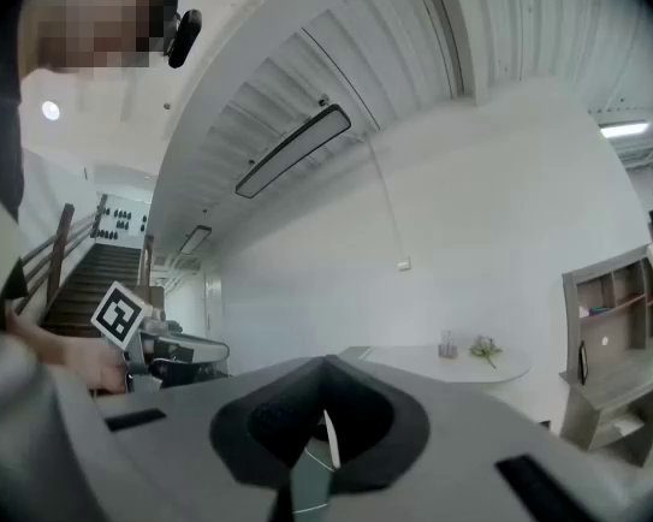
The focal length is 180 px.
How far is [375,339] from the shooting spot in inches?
50.62

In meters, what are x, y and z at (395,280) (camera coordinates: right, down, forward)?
(0.500, 0.143, 1.275)

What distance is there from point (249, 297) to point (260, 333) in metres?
0.533

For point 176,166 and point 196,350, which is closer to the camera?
point 196,350

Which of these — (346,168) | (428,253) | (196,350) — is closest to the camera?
(196,350)

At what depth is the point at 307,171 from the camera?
2020 millimetres

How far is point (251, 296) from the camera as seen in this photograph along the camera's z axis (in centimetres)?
233.8

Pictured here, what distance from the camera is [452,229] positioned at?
108.5cm

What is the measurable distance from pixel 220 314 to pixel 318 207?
2610mm

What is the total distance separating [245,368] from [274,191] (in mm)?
2551

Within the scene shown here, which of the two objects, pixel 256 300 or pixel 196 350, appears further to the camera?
pixel 256 300

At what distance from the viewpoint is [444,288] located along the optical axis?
42.06 inches

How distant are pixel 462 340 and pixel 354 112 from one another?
6.443 feet

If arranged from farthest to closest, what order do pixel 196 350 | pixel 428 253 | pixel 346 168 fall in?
pixel 346 168 → pixel 428 253 → pixel 196 350

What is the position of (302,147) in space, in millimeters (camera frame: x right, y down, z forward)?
(-174, -851, 1225)

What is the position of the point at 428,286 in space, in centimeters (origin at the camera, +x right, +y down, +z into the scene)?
(69.0, 17.1, 113.1)

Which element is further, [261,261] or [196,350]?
[261,261]

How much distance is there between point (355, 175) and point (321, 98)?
0.729m

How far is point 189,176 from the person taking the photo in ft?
5.431

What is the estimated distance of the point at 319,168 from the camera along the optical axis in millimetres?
1913

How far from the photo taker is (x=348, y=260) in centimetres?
153.3

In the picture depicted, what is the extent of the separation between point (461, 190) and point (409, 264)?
25.37 inches

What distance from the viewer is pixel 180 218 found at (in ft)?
7.710
